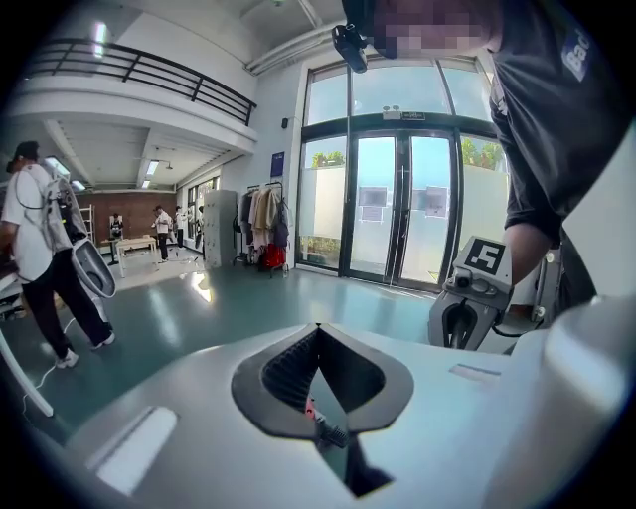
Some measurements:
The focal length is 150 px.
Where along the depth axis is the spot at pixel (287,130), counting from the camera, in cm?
215.3 cm
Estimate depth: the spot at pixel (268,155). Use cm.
239.4 cm
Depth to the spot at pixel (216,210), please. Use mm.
2669 mm
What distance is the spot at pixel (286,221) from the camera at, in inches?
86.3 in
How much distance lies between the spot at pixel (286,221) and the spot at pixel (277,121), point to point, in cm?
194.7 cm
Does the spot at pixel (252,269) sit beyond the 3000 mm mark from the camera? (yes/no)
No
